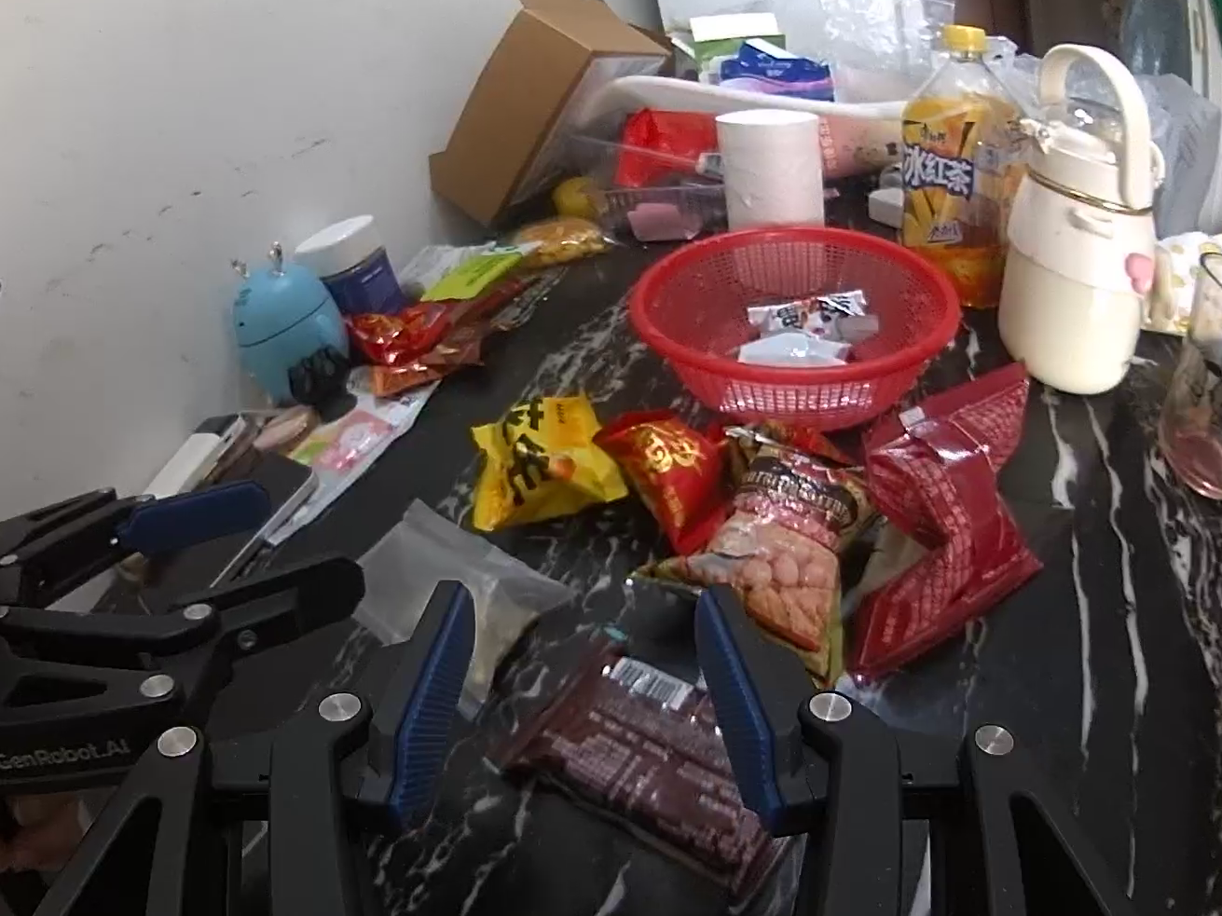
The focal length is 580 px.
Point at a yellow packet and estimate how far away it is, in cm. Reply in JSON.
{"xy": [542, 462], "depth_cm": 25.5}
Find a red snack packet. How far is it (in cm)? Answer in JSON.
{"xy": [671, 462], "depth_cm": 22.9}
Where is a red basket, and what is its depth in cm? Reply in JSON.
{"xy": [687, 307], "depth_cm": 34.4}
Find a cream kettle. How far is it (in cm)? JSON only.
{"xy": [1044, 298], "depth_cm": 22.8}
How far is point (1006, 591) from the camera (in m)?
0.171
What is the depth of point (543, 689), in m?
0.204
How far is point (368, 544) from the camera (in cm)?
28.6
